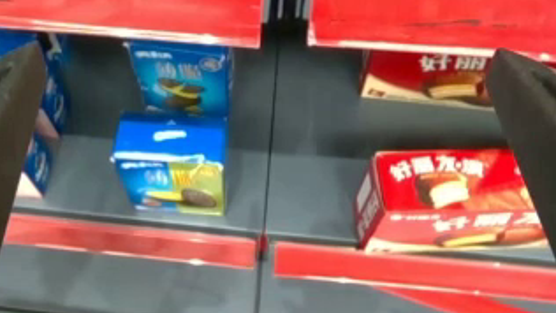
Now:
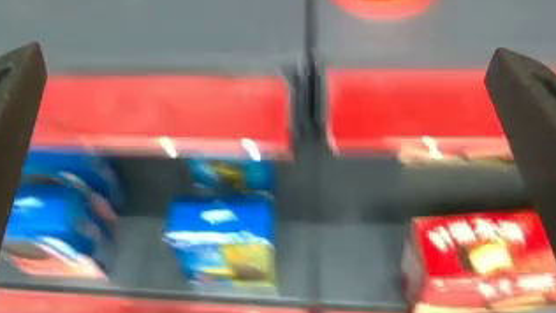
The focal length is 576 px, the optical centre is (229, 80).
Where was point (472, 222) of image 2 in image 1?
[435, 158]
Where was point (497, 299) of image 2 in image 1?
[450, 236]
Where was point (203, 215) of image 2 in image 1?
[153, 135]
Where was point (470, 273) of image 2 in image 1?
[428, 209]
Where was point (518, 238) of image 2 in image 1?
[478, 173]
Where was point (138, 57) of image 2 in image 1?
out of view
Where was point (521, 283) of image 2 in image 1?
[477, 222]
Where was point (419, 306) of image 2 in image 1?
[371, 241]
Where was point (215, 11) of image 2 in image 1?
out of view
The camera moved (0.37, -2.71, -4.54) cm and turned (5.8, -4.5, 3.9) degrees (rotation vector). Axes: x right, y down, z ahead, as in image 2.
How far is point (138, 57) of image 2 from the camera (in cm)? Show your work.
Same point in image 1: out of view, so can't triangulate
Depth by eye ≈ 31.0 cm
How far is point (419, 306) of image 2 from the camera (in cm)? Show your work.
Same point in image 1: (371, 241)
Lens distortion: small
With the camera's turn undone = (371, 241) rotated by (-5.8, 4.5, -3.9) degrees = (439, 298)
Shift in x = 439 − 419 = 20 px
Pixels from centre = 439 − 229 = 210 px
Depth = (focal length × move right − pixels from centre × move ahead) ÷ shift = (576 × 0.37 − 210 × (-4.54)) ÷ 20 = (213.12 − (-953.4)) ÷ 20 = 1166.52 ÷ 20 = 58.3 cm
